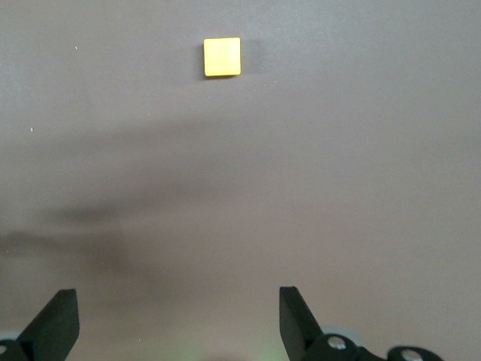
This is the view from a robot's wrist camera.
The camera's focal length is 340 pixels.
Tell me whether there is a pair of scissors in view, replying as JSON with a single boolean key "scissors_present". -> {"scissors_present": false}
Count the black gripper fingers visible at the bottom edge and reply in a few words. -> Two gripper fingers.
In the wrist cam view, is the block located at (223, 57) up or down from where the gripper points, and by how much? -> 17.9cm up
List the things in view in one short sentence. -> A small yellow block on a plain grayish surface and two black gripper fingers are in view.
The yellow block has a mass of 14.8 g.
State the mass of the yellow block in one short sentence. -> The yellow block has a mass of 14.8 g.
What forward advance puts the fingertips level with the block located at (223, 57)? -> around 34.9cm
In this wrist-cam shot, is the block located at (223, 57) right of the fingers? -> yep
